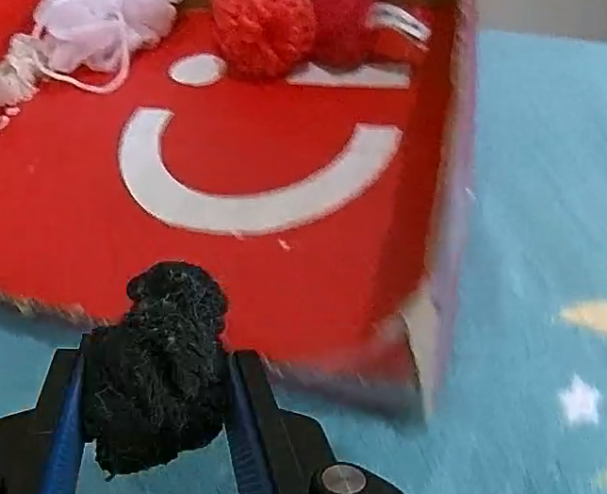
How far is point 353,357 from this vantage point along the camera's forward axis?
0.135 m

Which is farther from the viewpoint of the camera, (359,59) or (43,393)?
(359,59)

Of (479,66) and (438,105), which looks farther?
(479,66)

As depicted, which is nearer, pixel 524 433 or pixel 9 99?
pixel 524 433

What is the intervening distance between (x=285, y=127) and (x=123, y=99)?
0.102 metres

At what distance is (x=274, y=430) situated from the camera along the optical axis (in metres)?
0.090

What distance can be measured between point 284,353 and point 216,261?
0.051 m

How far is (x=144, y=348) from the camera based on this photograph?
0.340 feet

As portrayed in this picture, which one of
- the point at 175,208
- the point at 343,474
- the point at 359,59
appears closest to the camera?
the point at 343,474

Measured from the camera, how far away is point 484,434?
17.0 centimetres

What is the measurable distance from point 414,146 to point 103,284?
14.3 cm

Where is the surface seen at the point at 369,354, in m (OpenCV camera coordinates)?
(0.016, 0.024, 0.132)

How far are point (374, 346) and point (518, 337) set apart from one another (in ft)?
0.282

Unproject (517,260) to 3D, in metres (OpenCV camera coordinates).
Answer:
(0.082, 0.006, 0.210)

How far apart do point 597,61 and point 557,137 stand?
0.078 m

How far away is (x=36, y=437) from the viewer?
8.1 cm

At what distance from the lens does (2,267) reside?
23.3 cm

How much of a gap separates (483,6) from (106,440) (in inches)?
51.00

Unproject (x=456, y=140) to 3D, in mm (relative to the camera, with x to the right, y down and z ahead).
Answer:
(41, -27, 148)

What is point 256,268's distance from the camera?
0.720 ft

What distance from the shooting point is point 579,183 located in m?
0.231

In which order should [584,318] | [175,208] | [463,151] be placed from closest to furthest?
[463,151] < [584,318] < [175,208]

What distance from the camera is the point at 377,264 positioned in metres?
0.213
